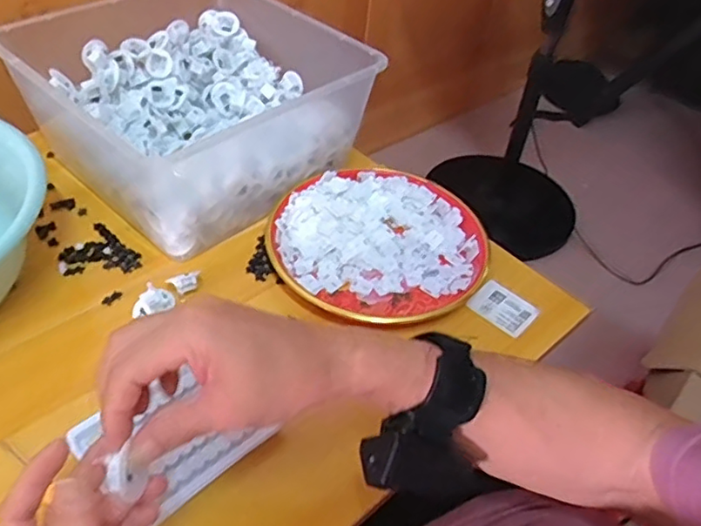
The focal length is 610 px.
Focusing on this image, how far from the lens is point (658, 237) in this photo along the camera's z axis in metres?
1.405

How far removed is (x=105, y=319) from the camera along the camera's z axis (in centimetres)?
54.4

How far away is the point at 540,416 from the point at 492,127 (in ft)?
4.099

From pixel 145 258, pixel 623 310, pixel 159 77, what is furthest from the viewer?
pixel 623 310

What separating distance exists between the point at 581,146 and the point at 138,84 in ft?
3.712

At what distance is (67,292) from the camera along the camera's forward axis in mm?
557

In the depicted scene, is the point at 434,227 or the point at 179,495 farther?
the point at 434,227

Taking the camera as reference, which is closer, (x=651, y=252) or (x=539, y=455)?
(x=539, y=455)

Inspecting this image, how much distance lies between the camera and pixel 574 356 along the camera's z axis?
1.230 metres

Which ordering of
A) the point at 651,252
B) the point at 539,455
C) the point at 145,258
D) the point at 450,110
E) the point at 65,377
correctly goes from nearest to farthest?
the point at 539,455 → the point at 65,377 → the point at 145,258 → the point at 651,252 → the point at 450,110

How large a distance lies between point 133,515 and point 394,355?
0.175m

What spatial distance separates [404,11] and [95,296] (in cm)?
116.1

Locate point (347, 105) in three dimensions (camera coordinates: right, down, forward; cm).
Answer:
(-0.4, -17.0, 65.7)

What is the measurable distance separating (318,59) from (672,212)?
3.426ft

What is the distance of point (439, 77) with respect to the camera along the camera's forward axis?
1600 millimetres

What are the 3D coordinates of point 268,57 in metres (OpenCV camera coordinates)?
(-0.100, -0.251, 0.739)

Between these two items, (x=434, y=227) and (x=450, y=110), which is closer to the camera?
(x=434, y=227)

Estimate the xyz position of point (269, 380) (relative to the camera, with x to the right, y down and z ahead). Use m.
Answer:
(-0.042, 0.061, 0.315)

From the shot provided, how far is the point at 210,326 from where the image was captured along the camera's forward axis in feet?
1.036

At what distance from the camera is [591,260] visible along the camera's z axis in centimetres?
122.3

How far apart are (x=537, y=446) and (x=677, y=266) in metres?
0.941

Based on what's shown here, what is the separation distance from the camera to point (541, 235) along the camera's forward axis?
149.1 centimetres

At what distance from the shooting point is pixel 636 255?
56.51 inches
